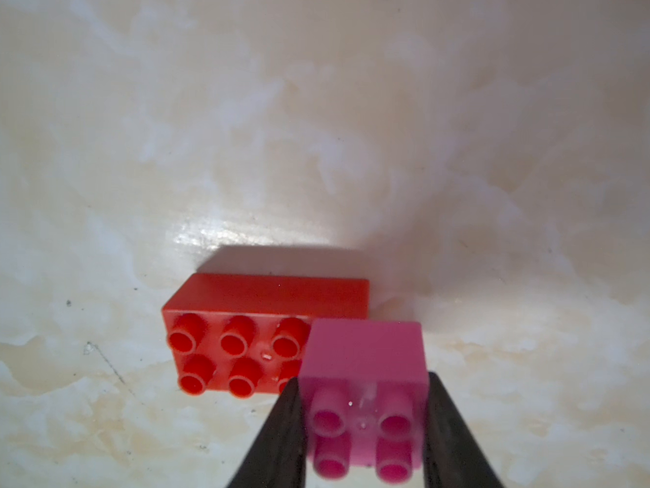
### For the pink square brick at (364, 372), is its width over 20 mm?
yep

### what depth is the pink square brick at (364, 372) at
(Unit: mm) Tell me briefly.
80 mm.

